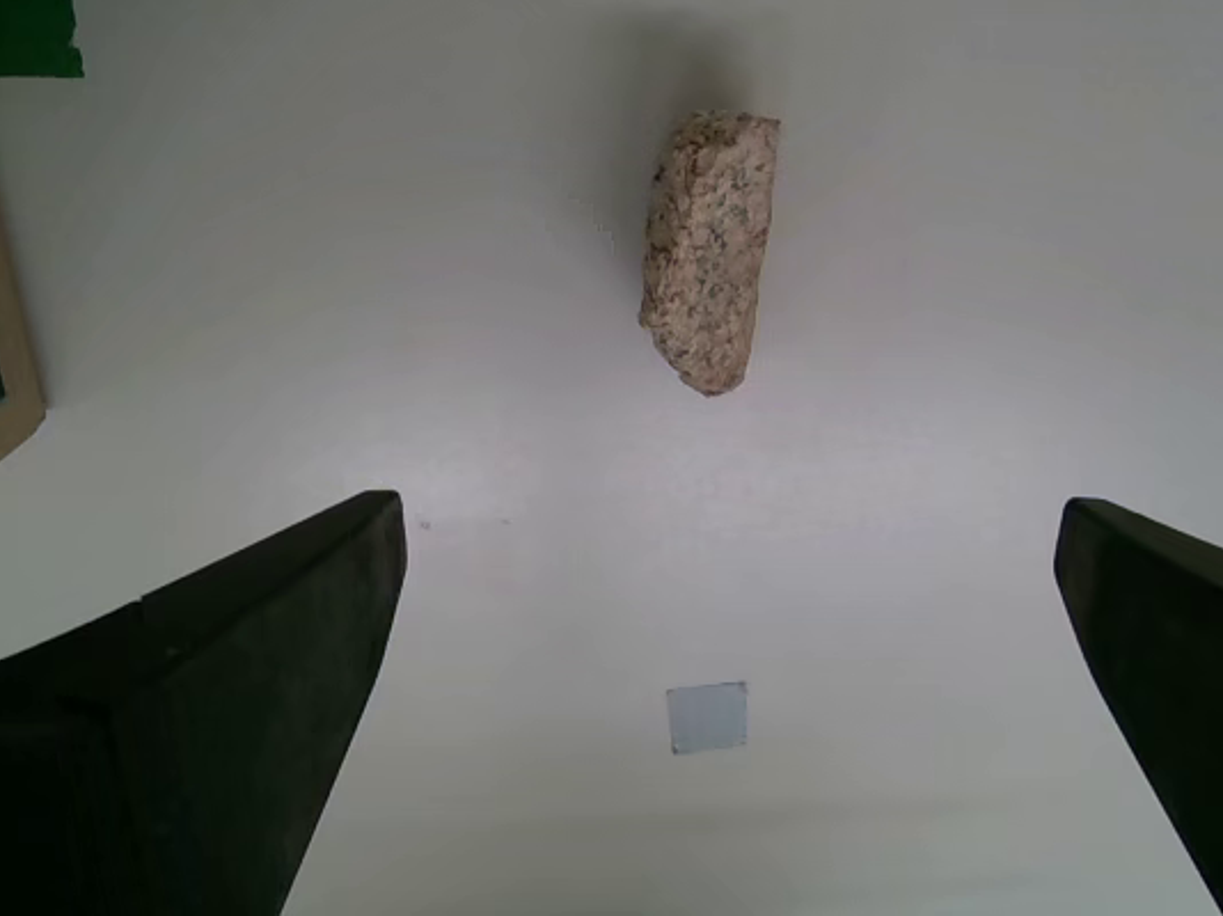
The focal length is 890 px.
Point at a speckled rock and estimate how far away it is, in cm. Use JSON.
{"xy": [715, 182], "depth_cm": 17.5}
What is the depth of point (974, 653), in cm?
27.3
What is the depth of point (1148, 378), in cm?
24.6
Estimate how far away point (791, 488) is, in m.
0.244
